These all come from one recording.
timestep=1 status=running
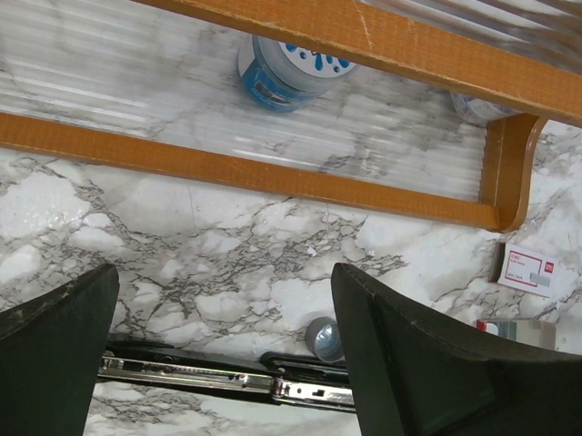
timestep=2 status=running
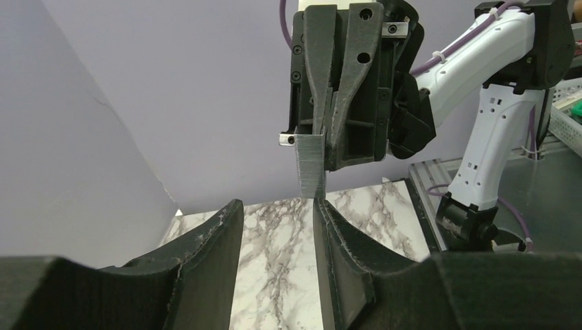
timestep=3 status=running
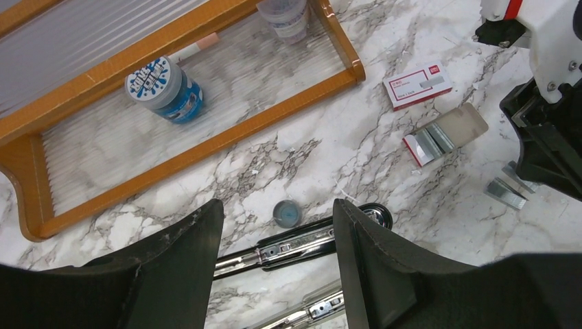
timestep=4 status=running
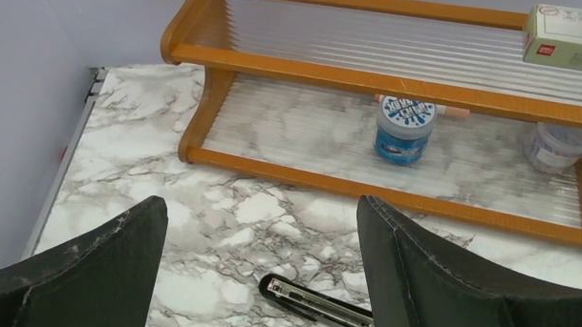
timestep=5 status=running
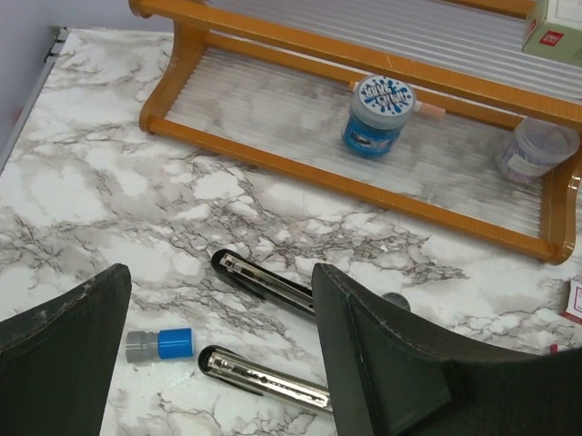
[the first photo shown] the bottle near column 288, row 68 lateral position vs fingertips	Right by 3.3 centimeters.
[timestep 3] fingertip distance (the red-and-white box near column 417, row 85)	27.1 centimeters.
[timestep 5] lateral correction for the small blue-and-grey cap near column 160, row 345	Left.
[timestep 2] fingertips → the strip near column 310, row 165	2.8 centimeters.
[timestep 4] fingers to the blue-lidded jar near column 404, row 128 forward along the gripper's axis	23.0 centimeters.
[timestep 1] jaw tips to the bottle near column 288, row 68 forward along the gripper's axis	12.9 centimeters.
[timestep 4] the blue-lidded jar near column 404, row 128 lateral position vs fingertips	Right by 14.2 centimeters.
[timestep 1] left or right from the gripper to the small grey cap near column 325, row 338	Right.
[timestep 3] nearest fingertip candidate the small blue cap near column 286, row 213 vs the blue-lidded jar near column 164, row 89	The small blue cap.
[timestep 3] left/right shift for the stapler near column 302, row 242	Right by 1.7 centimeters.
